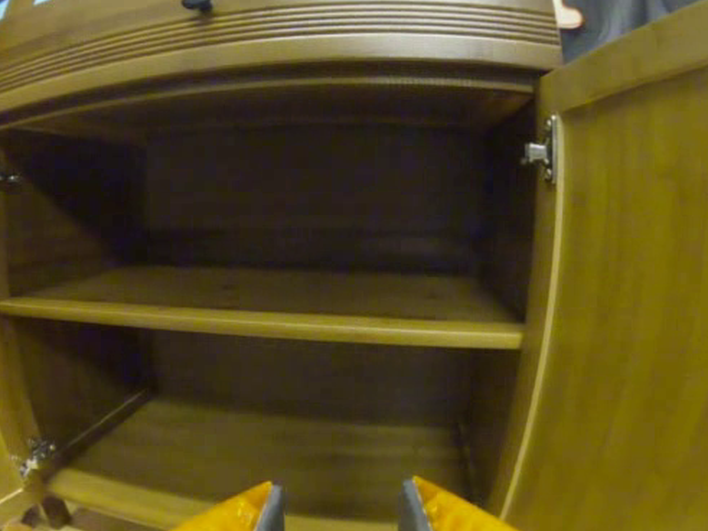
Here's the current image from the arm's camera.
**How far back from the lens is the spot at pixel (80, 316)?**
Approximately 36.2 cm.

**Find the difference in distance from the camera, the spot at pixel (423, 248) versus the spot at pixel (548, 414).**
29.0 cm behind.

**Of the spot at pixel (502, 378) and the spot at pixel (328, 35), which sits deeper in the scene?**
That's the spot at pixel (502, 378).

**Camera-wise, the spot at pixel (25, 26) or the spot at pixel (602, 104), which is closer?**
I'd say the spot at pixel (602, 104).

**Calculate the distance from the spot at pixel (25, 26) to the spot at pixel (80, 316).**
About 35.8 cm.

